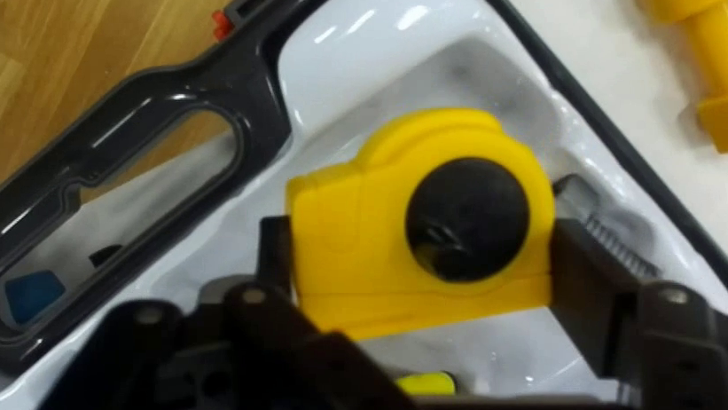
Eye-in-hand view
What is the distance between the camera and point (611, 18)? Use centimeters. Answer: 23.0 cm
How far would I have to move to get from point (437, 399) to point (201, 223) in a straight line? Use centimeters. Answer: 10.8 cm
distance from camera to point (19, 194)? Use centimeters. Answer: 19.2 cm
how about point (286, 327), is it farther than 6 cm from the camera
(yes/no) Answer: yes
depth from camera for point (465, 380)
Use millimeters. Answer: 219 mm
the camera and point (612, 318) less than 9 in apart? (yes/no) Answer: yes
